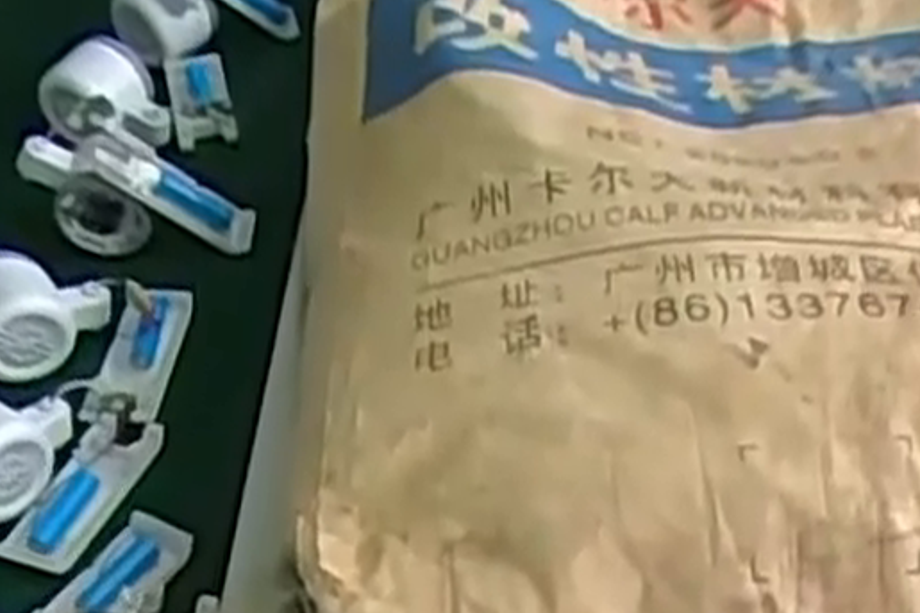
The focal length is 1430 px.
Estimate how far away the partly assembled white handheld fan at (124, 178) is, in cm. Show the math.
Opposite edges: (24, 140), (256, 225)
Real span ≈ 15.1 cm
Span in pixels = sqrt((256 - 24)^2 + (225 - 140)^2) = 247 px
Depth = focal length * real span / span in pixels = 1430 * 15.1 / 247 = 87.4 cm
